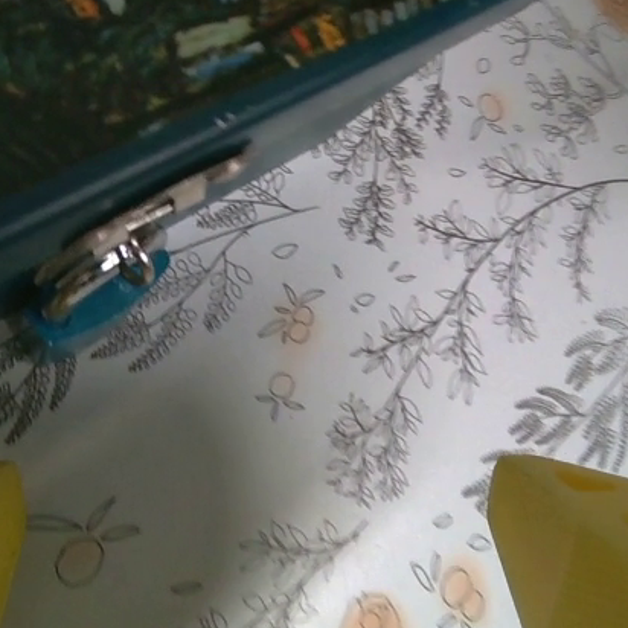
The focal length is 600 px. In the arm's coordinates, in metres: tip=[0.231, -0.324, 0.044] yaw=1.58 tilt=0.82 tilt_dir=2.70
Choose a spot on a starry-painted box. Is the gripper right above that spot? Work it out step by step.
Starry-painted box: at (58, 52)
Where the gripper would land: (197, 474)
Error right in the picture ≈ -0.039 m
Error up in the picture ≈ 0.037 m
Picture right, in the arm's axes = (cos(yaw), sin(yaw)) = (cos(1.58), sin(1.58)) = (-0.009, 1.000)
Picture up, in the arm's axes = (-sin(yaw), cos(yaw)) = (-1.000, -0.009)
Move = error right × picture right + error up × picture up = -0.039 × (-0.009, 1.000) + 0.037 × (-1.000, -0.009) = (-0.037, -0.039) m
Target = tip + move = (0.231, -0.324) + (-0.037, -0.039) = (0.194, -0.363) m
Length of the move = √((-0.037)² + (-0.039)²) = 0.054 m
Lined up (within 0.02 m)? 0.054 ≥ 0.02, so no
